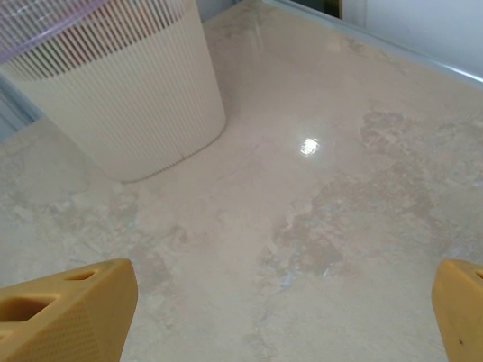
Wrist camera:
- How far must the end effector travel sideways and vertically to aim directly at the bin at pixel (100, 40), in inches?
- left by 7.2 inches, then up by 0.4 inches
